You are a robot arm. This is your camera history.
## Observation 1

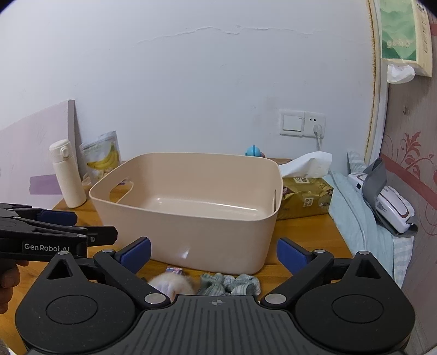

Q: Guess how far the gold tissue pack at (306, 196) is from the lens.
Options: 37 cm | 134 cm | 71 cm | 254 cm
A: 37 cm
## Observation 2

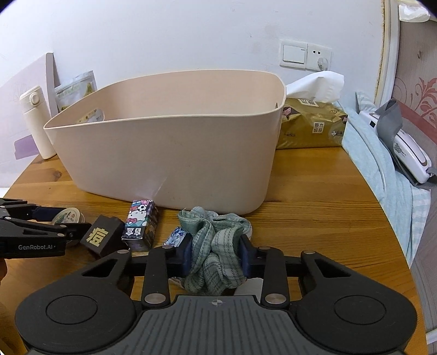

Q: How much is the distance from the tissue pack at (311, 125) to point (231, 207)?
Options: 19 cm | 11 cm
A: 19 cm
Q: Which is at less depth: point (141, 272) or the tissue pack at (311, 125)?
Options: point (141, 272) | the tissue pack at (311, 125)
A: point (141, 272)
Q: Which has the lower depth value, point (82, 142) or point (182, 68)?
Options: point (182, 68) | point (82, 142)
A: point (82, 142)
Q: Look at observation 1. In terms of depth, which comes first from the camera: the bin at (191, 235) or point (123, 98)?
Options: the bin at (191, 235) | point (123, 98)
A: the bin at (191, 235)
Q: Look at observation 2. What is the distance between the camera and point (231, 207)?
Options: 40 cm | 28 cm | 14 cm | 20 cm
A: 20 cm
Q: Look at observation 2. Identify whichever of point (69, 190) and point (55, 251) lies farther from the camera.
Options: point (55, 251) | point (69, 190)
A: point (69, 190)
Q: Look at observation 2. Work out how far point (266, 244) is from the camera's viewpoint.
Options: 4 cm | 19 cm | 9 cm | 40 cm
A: 19 cm
